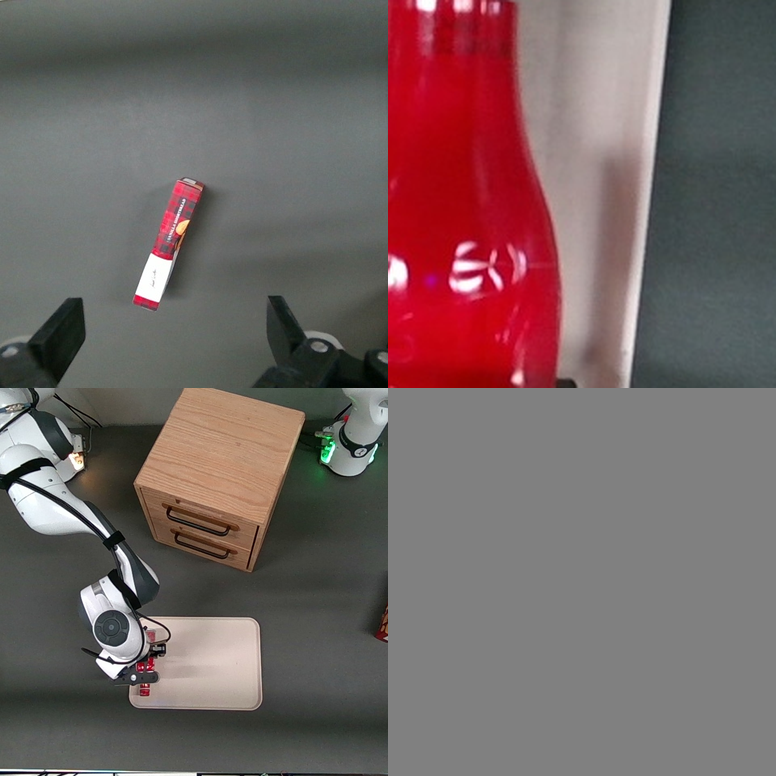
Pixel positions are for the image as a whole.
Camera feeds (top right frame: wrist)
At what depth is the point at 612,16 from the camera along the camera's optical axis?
0.562ft

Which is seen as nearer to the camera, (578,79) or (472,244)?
(472,244)

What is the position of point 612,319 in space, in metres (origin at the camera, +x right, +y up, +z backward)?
(0.007, -0.032, -0.179)

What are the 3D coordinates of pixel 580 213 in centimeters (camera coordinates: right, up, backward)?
(-0.1, -0.5, -17.6)

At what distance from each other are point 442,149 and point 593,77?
2.74 inches

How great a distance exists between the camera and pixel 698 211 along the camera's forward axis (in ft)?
0.60

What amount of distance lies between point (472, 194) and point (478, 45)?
2.5 cm

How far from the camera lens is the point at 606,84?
173mm

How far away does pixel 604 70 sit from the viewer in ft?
0.57

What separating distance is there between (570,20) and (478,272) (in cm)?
8.2

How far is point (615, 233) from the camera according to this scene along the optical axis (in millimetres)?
178

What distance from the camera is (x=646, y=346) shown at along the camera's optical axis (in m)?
0.19

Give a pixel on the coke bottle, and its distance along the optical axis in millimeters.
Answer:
[435,269], 109 millimeters

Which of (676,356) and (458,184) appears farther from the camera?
(676,356)

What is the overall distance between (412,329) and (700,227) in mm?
95

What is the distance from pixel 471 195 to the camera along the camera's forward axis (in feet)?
0.37

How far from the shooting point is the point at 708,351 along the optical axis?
0.620 feet
